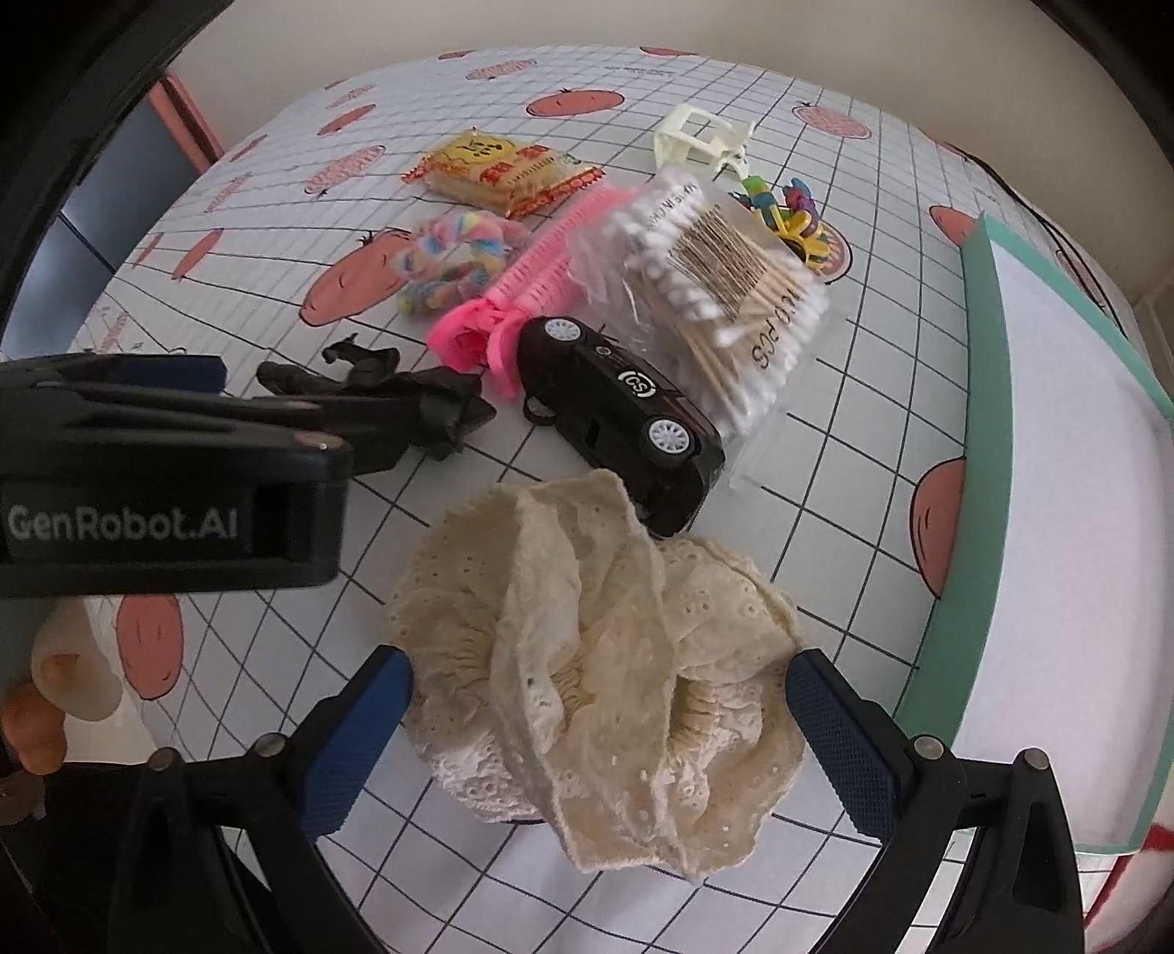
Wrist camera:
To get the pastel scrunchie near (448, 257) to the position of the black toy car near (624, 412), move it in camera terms 2.3 inches to the right, 2.5 inches down and 0.9 inches back.
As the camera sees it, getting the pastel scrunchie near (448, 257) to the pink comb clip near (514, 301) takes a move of 1.0 inches to the right, 0.8 inches down and 0.0 inches forward.
